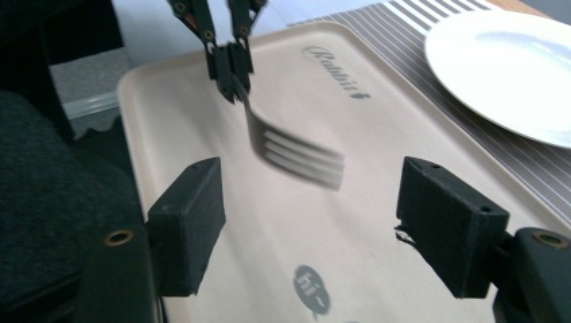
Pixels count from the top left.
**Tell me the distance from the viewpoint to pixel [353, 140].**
26.1 centimeters from the camera.

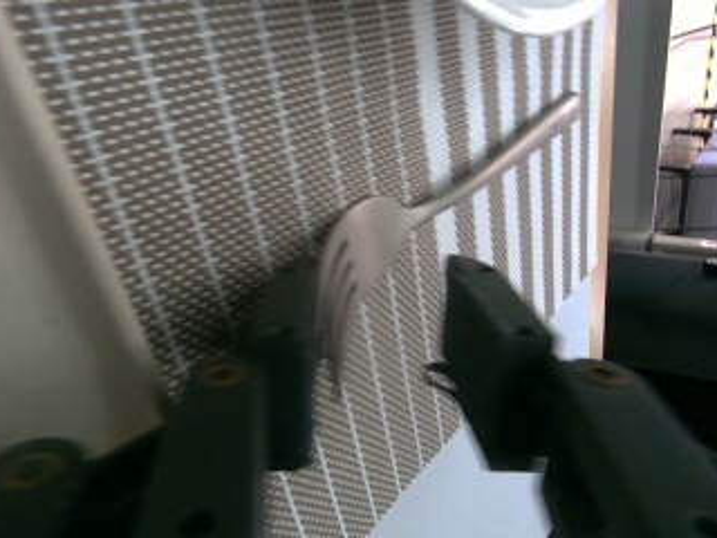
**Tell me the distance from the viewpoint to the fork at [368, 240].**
12.3 centimeters from the camera.

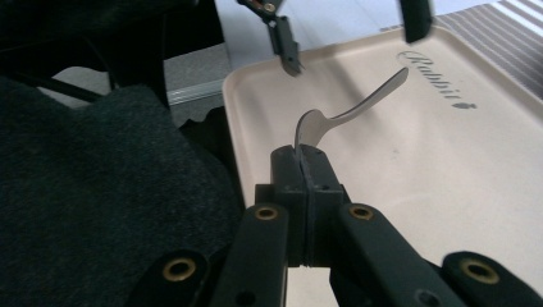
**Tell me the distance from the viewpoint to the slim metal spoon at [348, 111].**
26.6 centimeters from the camera.

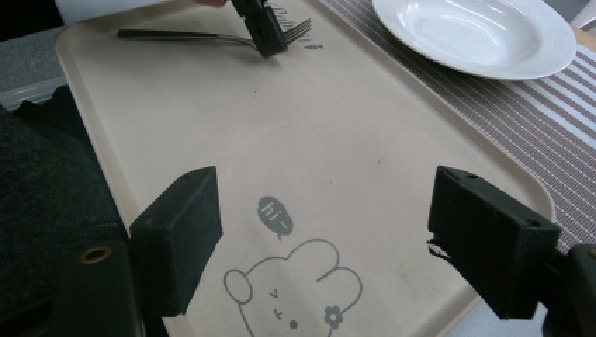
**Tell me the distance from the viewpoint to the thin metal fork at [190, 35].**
30.5 centimeters from the camera.

